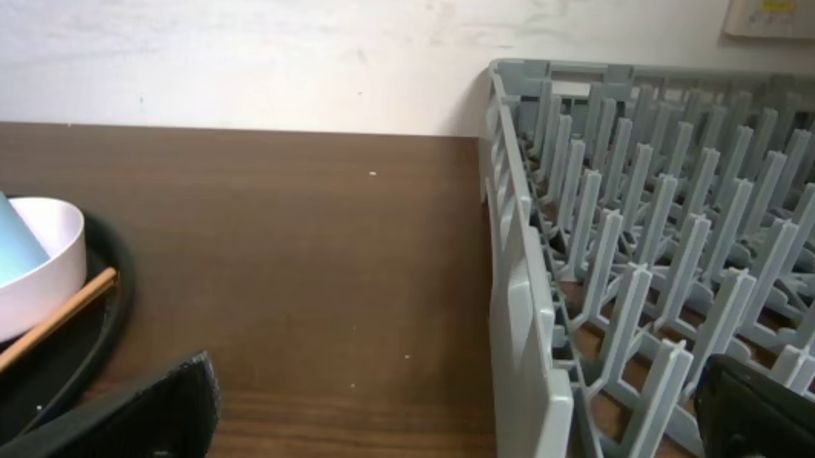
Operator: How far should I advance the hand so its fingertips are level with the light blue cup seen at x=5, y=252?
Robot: 18.9 centimeters more.
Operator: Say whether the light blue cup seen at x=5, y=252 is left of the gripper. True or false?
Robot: true
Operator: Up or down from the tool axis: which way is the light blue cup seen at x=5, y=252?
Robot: Move down.
